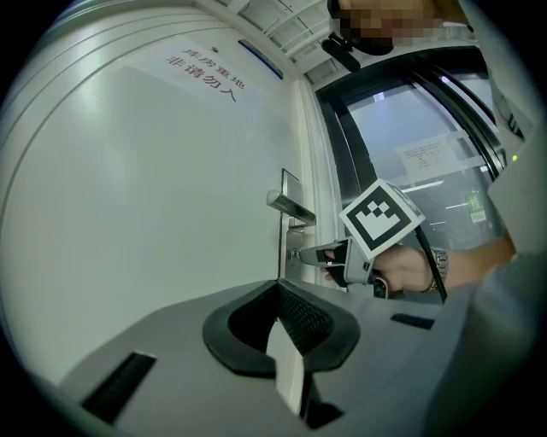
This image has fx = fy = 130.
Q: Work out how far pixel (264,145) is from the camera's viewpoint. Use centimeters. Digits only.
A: 26.3
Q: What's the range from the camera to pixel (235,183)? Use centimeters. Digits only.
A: 19.8
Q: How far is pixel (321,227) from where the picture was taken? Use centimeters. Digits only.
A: 32.0
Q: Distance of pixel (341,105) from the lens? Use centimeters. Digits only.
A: 76.7
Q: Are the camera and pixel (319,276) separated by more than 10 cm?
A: Yes
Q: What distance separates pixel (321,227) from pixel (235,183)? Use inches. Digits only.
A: 9.2
